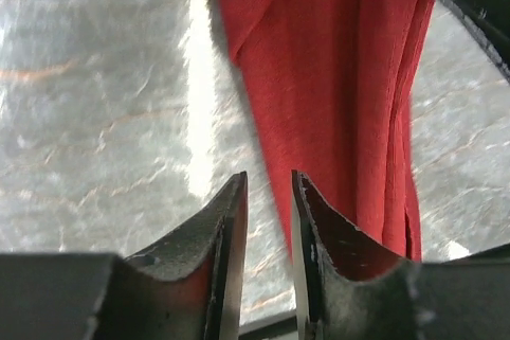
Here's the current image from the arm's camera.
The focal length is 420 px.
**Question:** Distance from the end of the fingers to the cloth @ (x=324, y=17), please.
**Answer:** roughly 10.0 cm

